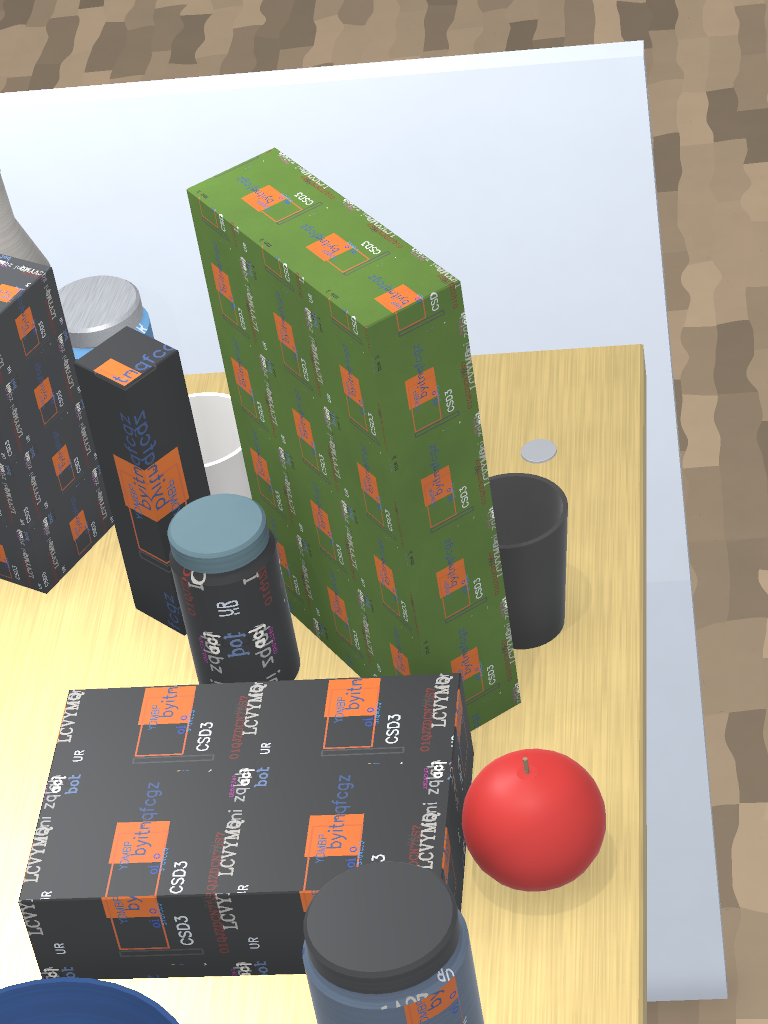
Comparing the cup at (532, 554) and the jar at (389, 950), the more distant object is the cup.
Seen from the camera, the coin at (538, 451) lies at a depth of 1.8m.
The box at (235, 817) lies at roughly 1.5m from the camera.
The distance of the jar at (389, 950) from the spot at (302, 757) is about 0.2m.
Relative to the camera, the spot at (302, 757) sits at a depth of 1.5m.
The estimated depth of the spot at (165, 899) from the camera is 1.5m.
Of the spot at (231, 459) and the spot at (320, 163), the one nearer the lens is the spot at (231, 459).
The spot at (303, 730) sits 1.5m from the camera.
